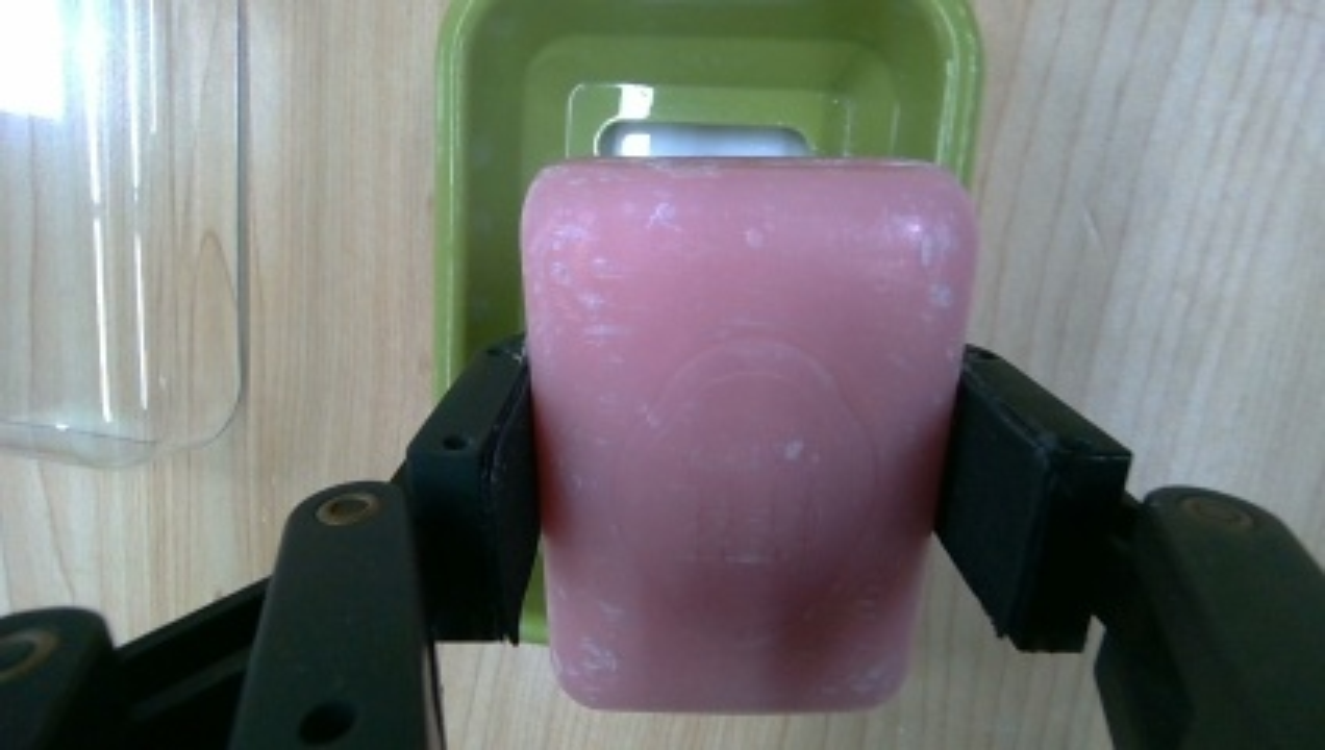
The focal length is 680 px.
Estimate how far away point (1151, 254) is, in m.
0.138
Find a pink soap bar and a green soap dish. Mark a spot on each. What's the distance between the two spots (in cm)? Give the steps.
Pink soap bar: pixel (748, 289), depth ~ 6.5 cm
Green soap dish: pixel (573, 76), depth ~ 14.5 cm
Gap in the image plane ~ 6.2 cm
Depth gap = 14.5 - 6.5 = 8.0 cm
Straight-line distance = sqrt(gap in the image plane**2 + depth gap**2) = sqrt(6.2**2 + 8.0**2) = 10.1 cm
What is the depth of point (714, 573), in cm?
7.5
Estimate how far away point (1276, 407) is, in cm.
13.9
